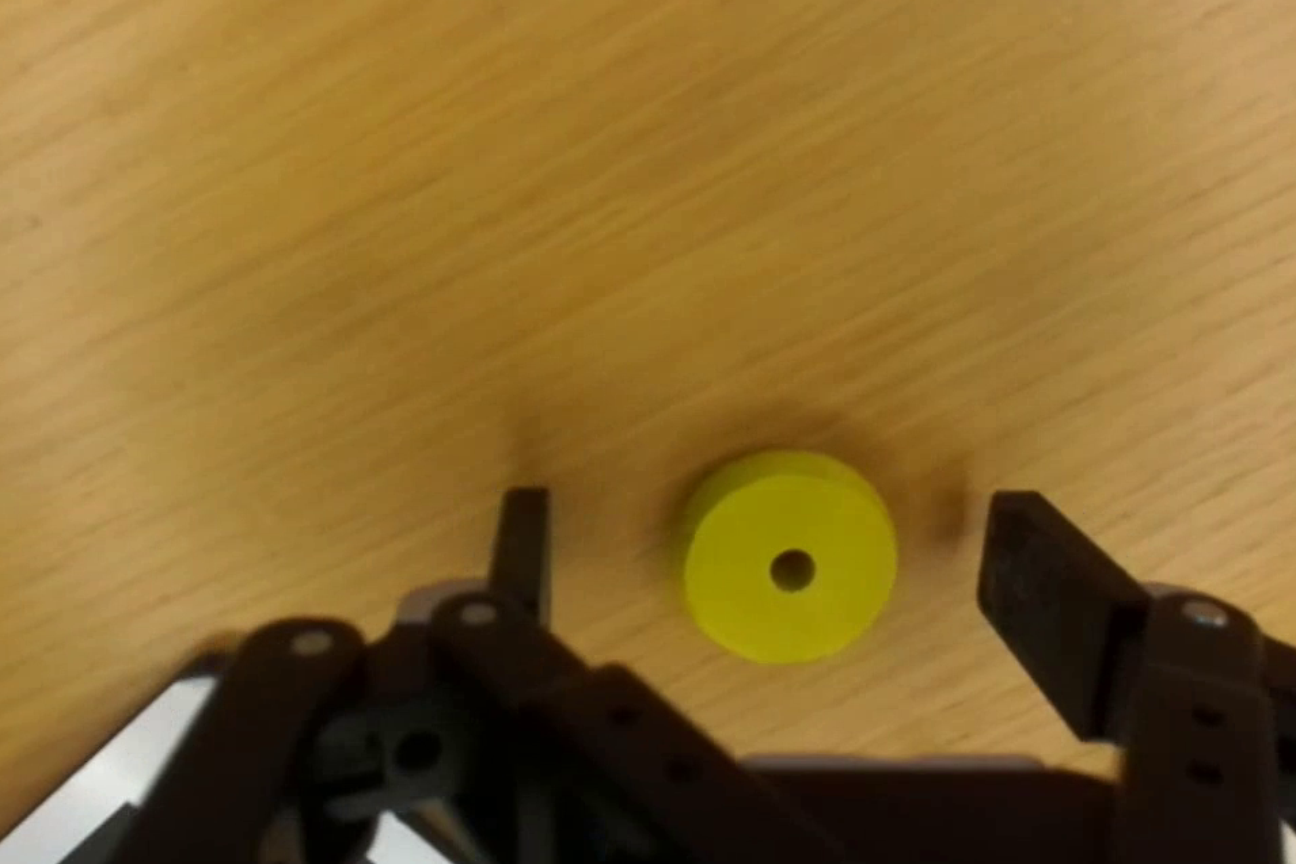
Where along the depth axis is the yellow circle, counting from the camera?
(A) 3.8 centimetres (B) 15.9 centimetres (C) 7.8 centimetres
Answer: B
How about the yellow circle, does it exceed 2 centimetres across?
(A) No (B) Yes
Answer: B
